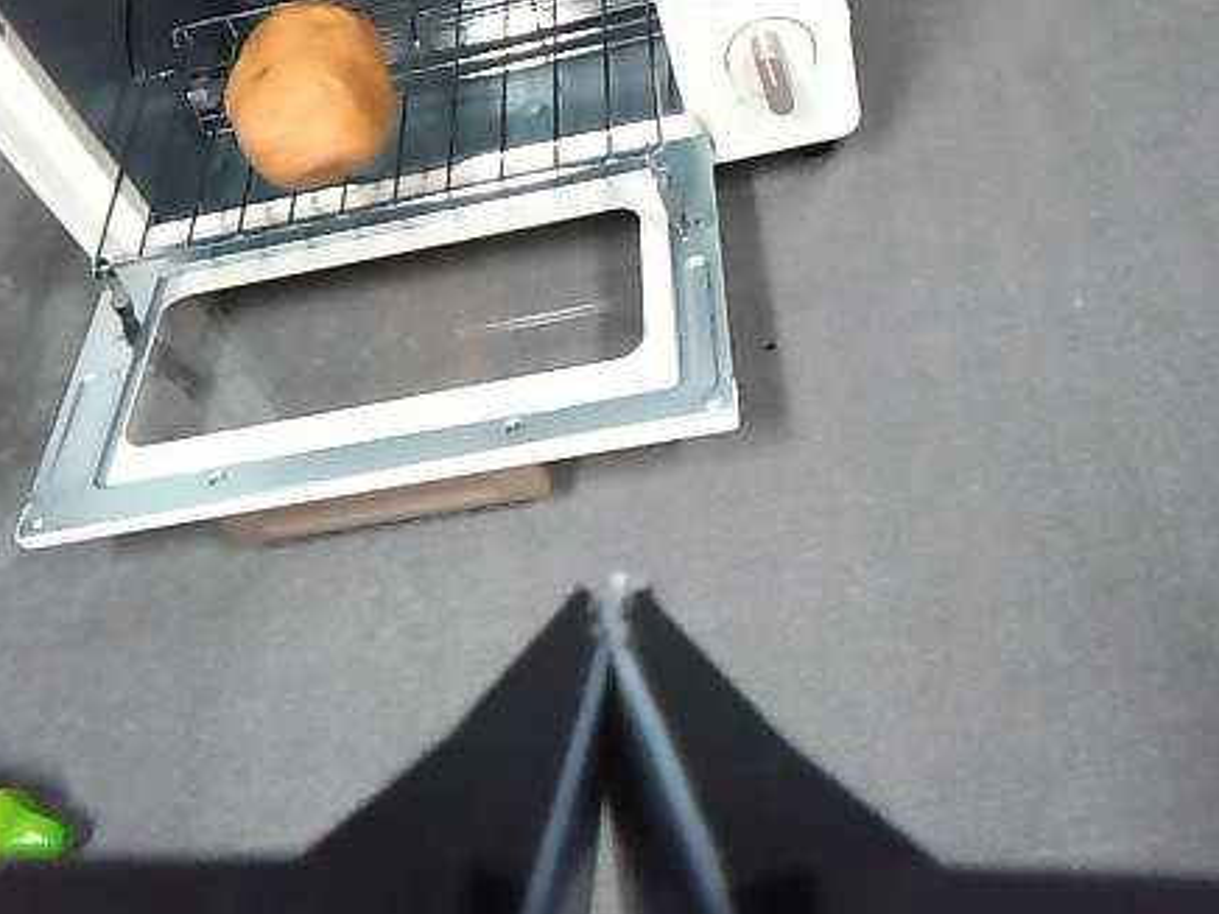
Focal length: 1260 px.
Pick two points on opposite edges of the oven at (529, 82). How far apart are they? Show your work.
Physical size ≈ 35.7 cm
Opposite edges: (17, 172), (846, 28)
Apparent size = sqrt((846 - 17)^2 + (172 - 28)^2) = 841 px
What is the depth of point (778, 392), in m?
0.509
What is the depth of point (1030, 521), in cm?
44.8
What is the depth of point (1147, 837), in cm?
37.6
